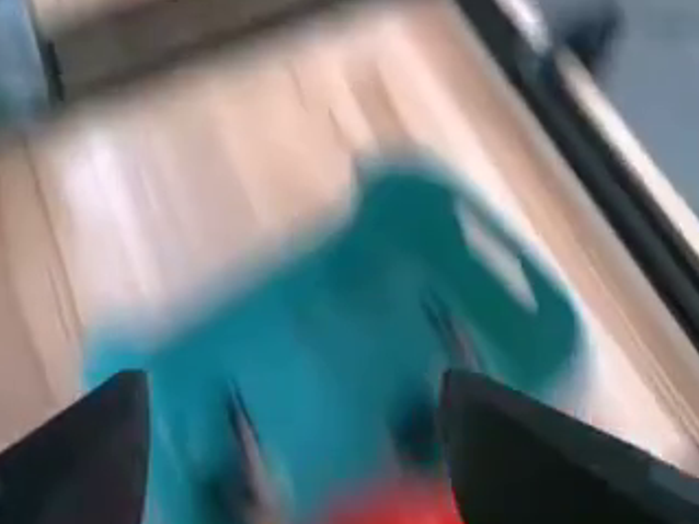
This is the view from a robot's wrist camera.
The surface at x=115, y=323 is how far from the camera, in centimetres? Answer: 41.1 cm, roughly.
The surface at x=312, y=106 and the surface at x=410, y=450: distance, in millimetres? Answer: It's about 237 mm.
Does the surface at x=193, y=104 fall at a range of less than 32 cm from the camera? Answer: No
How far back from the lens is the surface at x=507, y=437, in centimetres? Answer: It's about 8.7 cm away.
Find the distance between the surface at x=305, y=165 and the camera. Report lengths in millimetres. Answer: It's 463 mm away.
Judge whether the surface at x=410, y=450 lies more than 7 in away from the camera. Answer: Yes
